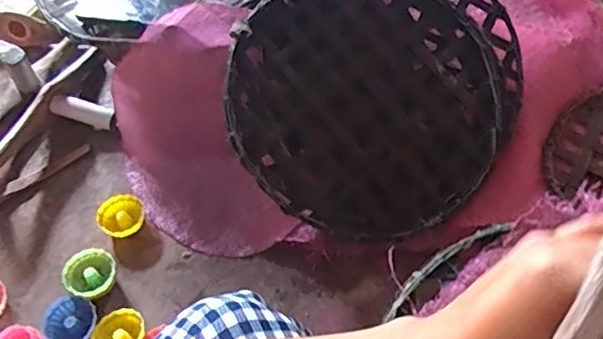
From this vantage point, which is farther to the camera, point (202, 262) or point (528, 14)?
point (528, 14)

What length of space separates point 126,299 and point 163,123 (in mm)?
265

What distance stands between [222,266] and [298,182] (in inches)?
5.84

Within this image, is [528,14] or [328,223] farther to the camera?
[528,14]

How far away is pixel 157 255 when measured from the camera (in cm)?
75.0

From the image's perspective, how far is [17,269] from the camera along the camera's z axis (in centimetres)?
74.6

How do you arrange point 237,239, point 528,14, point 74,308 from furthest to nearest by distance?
1. point 528,14
2. point 237,239
3. point 74,308

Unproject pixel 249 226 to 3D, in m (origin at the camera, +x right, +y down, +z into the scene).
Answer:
(-0.069, 0.075, 0.746)

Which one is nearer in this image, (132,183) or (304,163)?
(304,163)

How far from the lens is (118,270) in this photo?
0.737m

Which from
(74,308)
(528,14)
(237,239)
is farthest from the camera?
(528,14)

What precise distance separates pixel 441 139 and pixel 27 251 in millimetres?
569

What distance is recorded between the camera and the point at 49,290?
0.709 meters

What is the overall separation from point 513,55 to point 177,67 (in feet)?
1.527

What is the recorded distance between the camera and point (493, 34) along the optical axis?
31.42 inches

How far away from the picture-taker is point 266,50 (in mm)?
727

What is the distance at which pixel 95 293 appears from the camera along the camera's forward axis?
0.691 metres

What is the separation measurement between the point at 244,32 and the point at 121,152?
0.922ft

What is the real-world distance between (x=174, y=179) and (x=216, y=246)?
13.1 centimetres

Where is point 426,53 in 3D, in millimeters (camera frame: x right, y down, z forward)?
(163, -151, 745)

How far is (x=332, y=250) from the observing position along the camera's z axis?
702 millimetres

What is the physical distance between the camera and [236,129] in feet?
2.279

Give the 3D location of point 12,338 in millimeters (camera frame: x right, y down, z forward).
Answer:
(-326, 191, 636)
